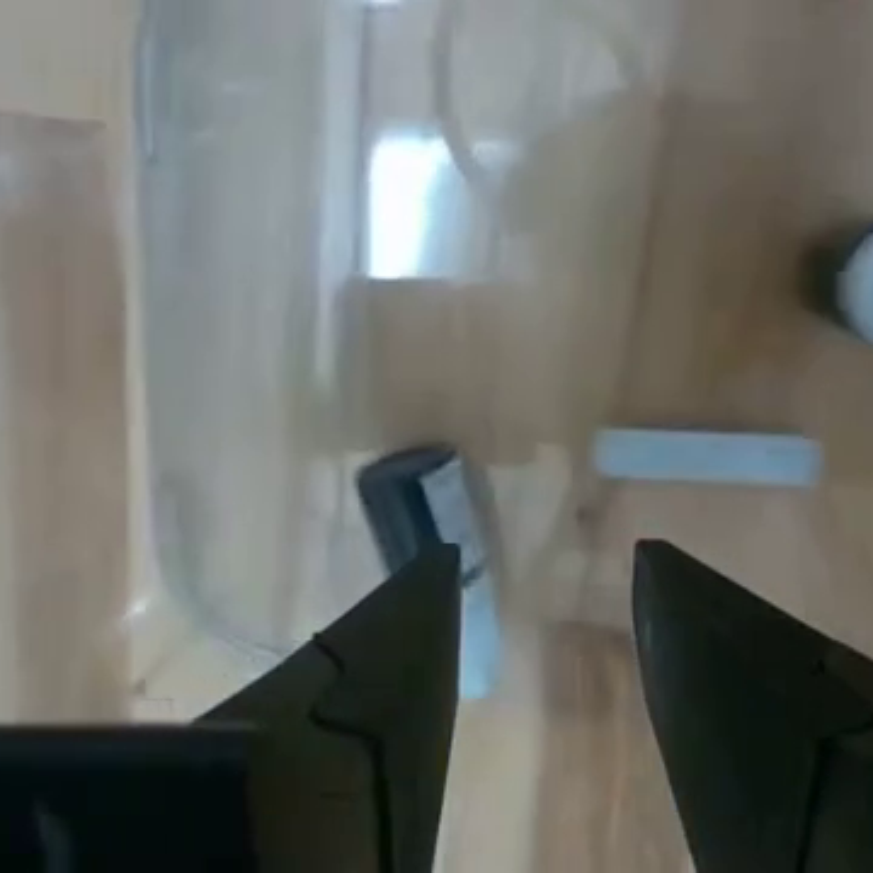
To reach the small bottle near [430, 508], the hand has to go left.
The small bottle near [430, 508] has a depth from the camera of 6in.
